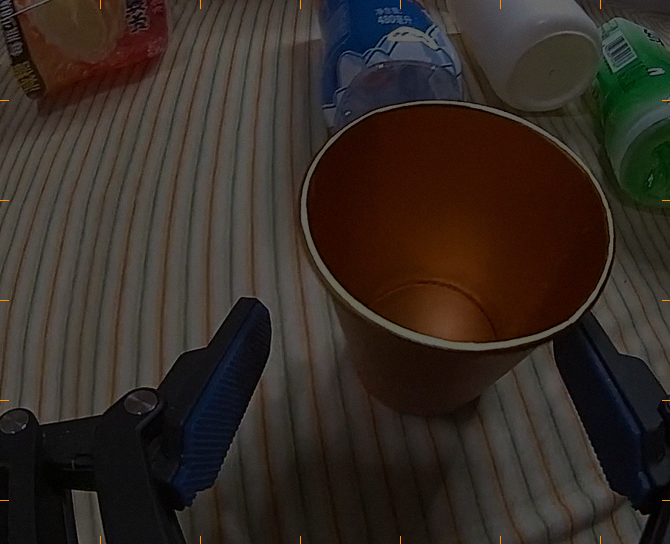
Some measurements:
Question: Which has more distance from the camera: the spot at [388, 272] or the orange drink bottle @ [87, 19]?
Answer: the orange drink bottle @ [87, 19]

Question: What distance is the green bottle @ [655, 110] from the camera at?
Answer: 6.9 in

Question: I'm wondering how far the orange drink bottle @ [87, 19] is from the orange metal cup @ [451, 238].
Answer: 8.4 in

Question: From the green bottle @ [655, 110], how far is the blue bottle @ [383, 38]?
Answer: 5.2 in

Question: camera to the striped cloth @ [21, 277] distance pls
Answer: 7.0 in

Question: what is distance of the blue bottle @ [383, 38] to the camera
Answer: 6.8 in

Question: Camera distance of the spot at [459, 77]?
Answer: 7.1 in

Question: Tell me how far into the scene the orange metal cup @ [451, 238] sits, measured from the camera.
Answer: 5.9 in

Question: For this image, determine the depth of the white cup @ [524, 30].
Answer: 8.0 in

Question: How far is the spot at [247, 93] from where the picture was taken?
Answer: 9.7 in

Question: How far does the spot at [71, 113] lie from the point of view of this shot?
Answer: 9.2 in

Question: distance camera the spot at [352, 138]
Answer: 4.6 in

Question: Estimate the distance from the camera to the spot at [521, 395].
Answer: 6.5 in

